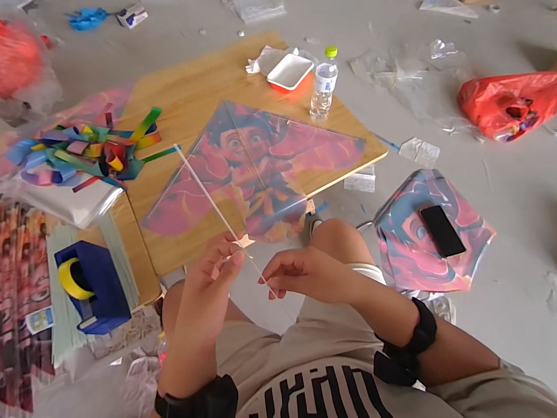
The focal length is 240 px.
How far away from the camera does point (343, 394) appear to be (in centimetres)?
34.7

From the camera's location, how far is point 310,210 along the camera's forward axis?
1.286 m

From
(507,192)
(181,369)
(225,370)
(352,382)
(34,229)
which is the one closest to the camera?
(181,369)

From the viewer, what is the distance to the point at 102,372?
3.727 feet

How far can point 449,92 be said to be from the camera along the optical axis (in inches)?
68.09

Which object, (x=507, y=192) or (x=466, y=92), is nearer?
(x=507, y=192)

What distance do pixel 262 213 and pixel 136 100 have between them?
0.677 metres

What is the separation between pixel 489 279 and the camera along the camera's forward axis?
1259 millimetres

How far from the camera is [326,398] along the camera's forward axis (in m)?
0.352

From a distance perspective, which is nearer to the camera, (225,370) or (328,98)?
(225,370)

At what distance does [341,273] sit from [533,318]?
4.710 feet

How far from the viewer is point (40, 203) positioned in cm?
78.7

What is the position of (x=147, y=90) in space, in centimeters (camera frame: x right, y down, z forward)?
(-49.8, -45.0, 93.1)

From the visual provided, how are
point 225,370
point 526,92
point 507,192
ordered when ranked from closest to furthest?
point 225,370 < point 507,192 < point 526,92

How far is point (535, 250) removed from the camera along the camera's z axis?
117.3 cm

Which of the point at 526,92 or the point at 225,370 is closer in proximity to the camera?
the point at 225,370

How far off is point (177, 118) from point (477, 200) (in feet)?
5.157

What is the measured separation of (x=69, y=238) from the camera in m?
0.716

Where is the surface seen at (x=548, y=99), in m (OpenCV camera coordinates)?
(1.523, -0.616, 1.378)

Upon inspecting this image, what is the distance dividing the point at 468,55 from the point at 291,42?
1.211m

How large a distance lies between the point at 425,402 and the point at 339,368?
136mm

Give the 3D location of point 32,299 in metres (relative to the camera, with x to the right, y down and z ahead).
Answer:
(-0.677, 0.249, 0.672)

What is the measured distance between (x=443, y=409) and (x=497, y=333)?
1457mm
